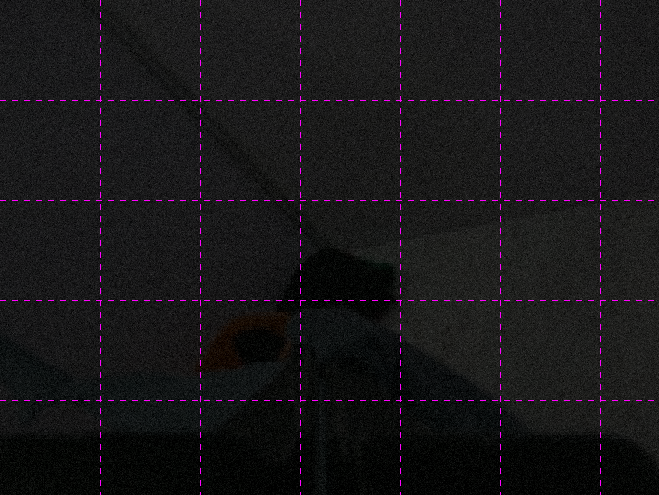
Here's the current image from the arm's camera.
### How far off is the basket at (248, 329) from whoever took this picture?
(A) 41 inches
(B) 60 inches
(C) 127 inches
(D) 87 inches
A

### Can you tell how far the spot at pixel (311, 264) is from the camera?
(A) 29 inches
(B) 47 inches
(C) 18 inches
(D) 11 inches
B

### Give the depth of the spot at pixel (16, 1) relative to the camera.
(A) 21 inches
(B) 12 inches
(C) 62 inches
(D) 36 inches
D

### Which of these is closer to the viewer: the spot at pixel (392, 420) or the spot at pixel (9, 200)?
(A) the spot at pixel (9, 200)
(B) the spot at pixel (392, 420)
B

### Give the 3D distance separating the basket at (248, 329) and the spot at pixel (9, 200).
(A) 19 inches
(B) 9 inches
A

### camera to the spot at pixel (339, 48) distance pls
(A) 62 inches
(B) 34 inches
B

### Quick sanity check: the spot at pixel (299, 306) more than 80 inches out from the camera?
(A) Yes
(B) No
B

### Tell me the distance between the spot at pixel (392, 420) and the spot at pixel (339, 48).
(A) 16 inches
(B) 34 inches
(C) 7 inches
B

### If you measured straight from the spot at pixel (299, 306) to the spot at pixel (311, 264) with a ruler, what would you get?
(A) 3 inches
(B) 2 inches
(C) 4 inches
C

